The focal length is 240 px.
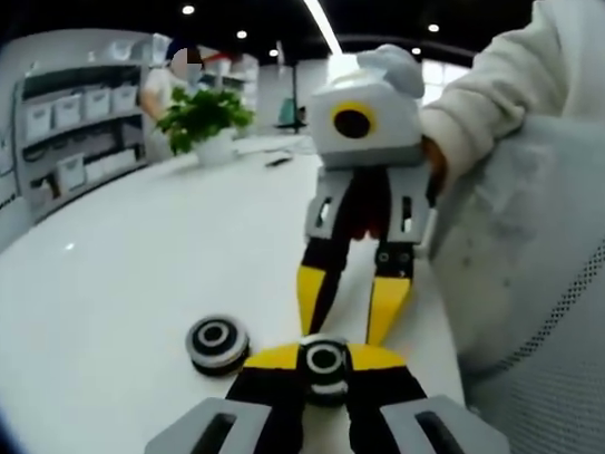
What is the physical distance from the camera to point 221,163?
2.643ft

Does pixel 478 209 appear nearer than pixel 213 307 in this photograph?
No

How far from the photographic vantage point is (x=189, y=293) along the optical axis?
0.194 metres

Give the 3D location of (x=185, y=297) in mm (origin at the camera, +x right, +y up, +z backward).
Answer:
(-107, -62, -191)

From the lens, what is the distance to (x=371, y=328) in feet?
0.400

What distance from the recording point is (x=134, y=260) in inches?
9.79

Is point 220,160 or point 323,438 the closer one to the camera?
point 323,438

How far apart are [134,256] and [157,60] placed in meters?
2.743

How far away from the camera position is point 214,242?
28.0 cm

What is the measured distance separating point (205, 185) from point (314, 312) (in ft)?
1.620

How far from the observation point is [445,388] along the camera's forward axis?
9.9cm

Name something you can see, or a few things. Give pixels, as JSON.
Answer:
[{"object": "rubber ring", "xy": [323, 347]}]

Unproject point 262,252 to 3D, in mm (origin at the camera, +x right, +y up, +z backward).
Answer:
(-44, -28, -254)

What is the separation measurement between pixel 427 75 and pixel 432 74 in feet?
0.468

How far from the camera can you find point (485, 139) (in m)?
0.188

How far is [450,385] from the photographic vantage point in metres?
0.100

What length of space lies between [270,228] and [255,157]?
0.618 meters

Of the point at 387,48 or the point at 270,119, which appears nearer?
the point at 387,48
